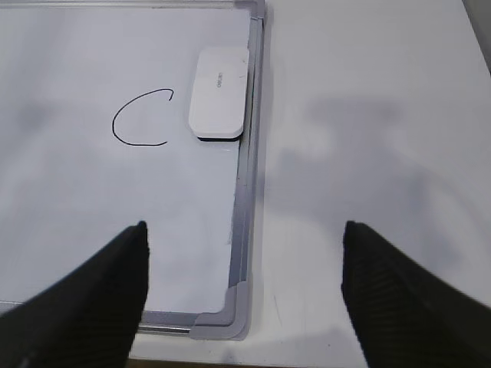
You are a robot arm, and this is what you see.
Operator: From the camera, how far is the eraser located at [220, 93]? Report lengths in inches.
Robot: It's 16.5 in away.
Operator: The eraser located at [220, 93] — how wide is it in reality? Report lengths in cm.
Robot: My estimate is 6.0 cm.
